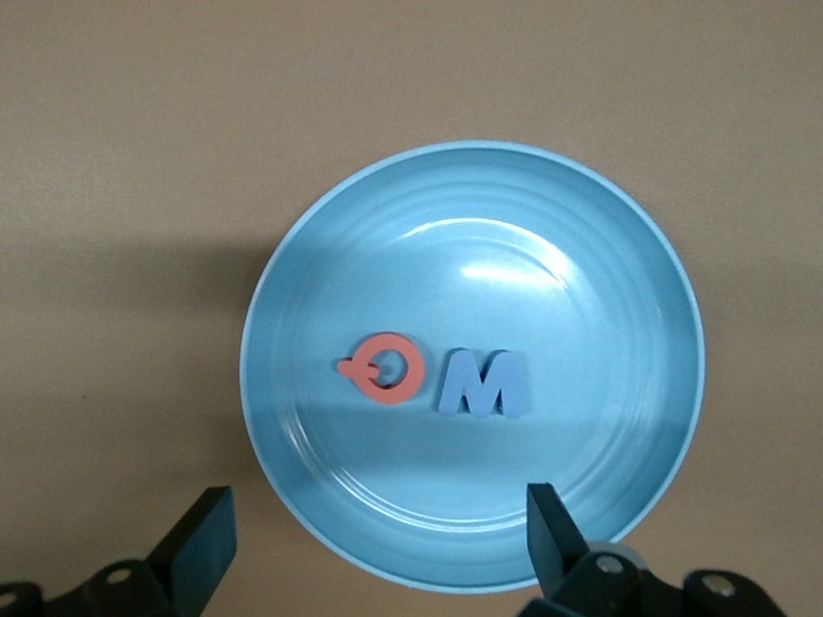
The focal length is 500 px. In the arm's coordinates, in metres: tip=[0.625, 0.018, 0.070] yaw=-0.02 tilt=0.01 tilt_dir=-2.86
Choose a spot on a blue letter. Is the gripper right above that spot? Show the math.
Blue letter: pixel (502, 382)
Spot straight below the gripper: (391, 418)
Gap right in the picture: about 0.051 m
Gap up in the picture: about 0.019 m
Picture right, in the arm's axes = (cos(yaw), sin(yaw)) = (cos(-0.02), sin(-0.02)) = (1.000, -0.020)
Picture up, in the arm's axes = (-sin(yaw), cos(yaw)) = (0.020, 1.000)
Move = gap right * picture right + gap up * picture up = 0.051 * (1.000, -0.020) + 0.019 * (0.020, 1.000) = (0.051, 0.018) m
Goal = tip + move = (0.625, 0.018) + (0.051, 0.018) = (0.676, 0.036) m
Distance to move = sqrt(0.051^2 + 0.018^2) = 0.054 m
Lined up (within 0.02 m)? 0.054 >= 0.02, so no
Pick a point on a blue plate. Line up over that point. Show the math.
Blue plate: pixel (481, 247)
Spot straight below the gripper: (391, 418)
Gap right in the picture: about 0.042 m
Gap up in the picture: about 0.080 m
Picture right, in the arm's axes = (cos(yaw), sin(yaw)) = (cos(-0.02), sin(-0.02)) = (1.000, -0.020)
Picture up, in the arm's axes = (-sin(yaw), cos(yaw)) = (0.020, 1.000)
Move = gap right * picture right + gap up * picture up = 0.042 * (1.000, -0.020) + 0.080 * (0.020, 1.000) = (0.044, 0.079) m
Goal = tip + move = (0.625, 0.018) + (0.044, 0.079) = (0.669, 0.097) m
Distance to move = sqrt(0.044^2 + 0.079^2) = 0.090 m
Already lined up (within 0.02 m)? 0.090 >= 0.02, so no
